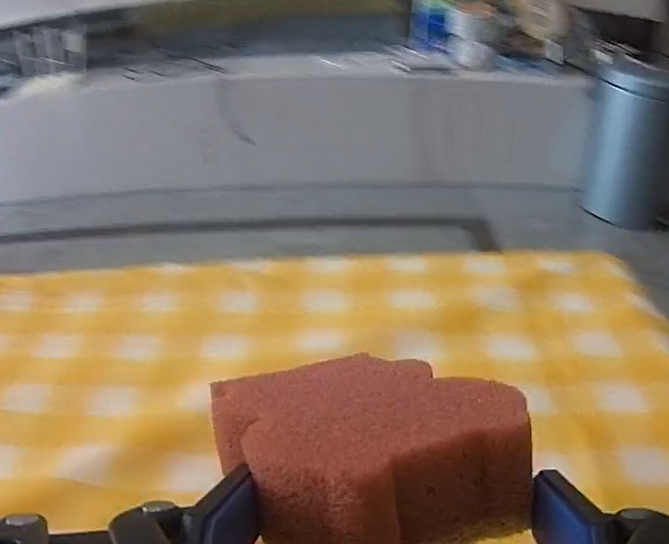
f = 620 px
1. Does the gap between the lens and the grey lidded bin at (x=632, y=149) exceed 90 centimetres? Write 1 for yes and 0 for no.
1
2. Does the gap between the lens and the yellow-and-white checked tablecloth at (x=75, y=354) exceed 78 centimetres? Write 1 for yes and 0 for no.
0
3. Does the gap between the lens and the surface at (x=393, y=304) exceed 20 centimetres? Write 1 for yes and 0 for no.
1
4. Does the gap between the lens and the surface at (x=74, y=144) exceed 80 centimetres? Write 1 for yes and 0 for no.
1
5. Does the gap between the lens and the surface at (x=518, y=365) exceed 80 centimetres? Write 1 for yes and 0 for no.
0
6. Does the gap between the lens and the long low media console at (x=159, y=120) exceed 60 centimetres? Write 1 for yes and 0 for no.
1
